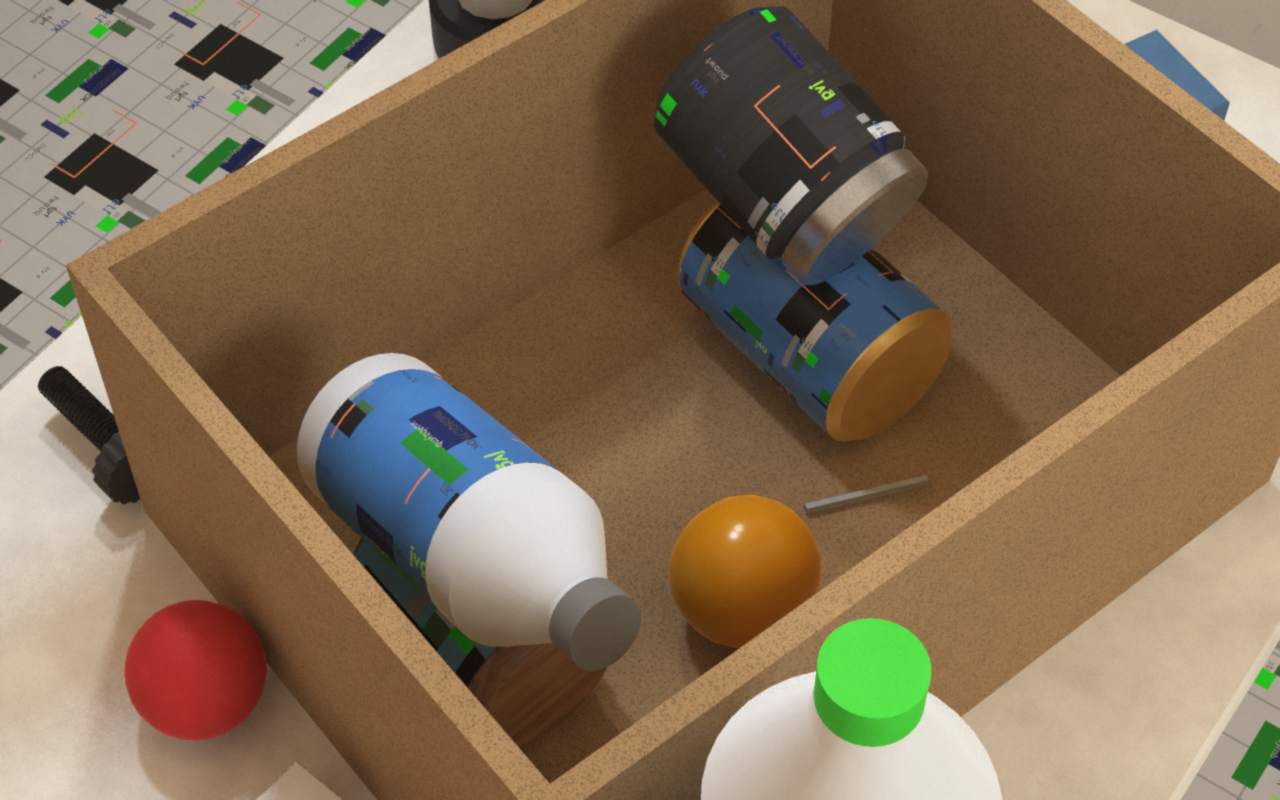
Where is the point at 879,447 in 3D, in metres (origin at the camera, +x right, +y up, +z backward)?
(0.108, -0.021, -1.011)

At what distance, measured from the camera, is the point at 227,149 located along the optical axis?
7.139 ft

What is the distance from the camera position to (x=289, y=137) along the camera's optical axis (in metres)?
1.127

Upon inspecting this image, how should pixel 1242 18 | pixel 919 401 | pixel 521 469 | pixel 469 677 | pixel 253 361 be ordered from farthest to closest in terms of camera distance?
pixel 1242 18, pixel 919 401, pixel 253 361, pixel 469 677, pixel 521 469

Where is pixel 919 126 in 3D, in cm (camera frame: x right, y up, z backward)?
(13.2, 12.9, -106.2)

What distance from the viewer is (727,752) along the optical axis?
652 millimetres

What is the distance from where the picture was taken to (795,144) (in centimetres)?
91.7

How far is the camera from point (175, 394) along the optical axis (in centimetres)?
82.1

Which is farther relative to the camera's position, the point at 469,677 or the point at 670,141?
the point at 670,141

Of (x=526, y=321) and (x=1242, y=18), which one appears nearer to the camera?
(x=526, y=321)

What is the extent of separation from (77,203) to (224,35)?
252mm

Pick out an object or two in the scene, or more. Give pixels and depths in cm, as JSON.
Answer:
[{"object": "bottle", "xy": [465, 511], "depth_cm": 79.5}, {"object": "jar", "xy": [788, 143], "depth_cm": 91.7}]

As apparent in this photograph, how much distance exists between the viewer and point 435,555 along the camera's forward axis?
79.9 centimetres

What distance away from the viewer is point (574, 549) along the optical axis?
2.592ft

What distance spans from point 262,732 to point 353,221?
0.215m

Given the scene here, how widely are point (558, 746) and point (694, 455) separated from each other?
15.6 centimetres

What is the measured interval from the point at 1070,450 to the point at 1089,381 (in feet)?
0.761

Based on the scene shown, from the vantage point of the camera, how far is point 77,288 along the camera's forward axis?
862mm
